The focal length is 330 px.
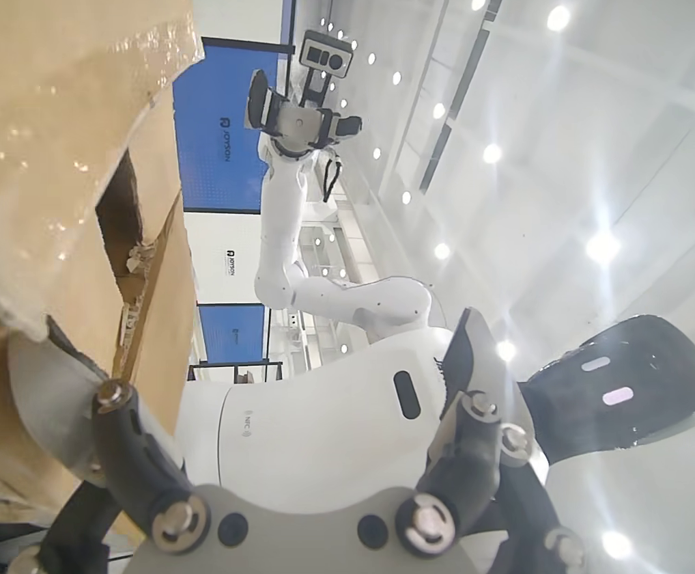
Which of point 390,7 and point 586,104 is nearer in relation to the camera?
point 586,104

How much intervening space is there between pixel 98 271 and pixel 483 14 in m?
5.85

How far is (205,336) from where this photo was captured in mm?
3860

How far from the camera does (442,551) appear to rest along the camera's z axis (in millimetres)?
52

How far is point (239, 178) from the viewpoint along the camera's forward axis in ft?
10.12

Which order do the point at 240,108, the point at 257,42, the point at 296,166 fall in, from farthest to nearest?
the point at 240,108 → the point at 257,42 → the point at 296,166

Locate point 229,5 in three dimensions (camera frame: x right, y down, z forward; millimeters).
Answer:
(-808, -1973, 2175)

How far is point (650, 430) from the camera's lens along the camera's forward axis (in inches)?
17.76

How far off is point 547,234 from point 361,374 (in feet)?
14.99

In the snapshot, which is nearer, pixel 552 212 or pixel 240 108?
pixel 240 108

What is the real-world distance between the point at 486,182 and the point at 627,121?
1764 mm

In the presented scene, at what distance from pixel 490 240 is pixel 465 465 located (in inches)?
213.19

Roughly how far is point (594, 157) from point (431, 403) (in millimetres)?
4327

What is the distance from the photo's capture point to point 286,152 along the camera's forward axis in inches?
19.05

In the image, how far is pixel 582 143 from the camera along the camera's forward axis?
12.241ft

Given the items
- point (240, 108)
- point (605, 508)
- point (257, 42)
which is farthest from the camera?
point (605, 508)

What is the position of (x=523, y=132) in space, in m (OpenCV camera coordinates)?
(2.175, -1.916, 4.314)

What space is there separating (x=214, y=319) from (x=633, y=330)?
3.90 metres

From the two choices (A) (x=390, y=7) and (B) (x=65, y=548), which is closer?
(B) (x=65, y=548)

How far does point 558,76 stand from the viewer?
149.52 inches

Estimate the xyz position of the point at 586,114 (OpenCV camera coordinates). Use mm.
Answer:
(2498, -1804, 3638)

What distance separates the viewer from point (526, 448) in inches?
3.28

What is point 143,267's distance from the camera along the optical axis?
216 mm
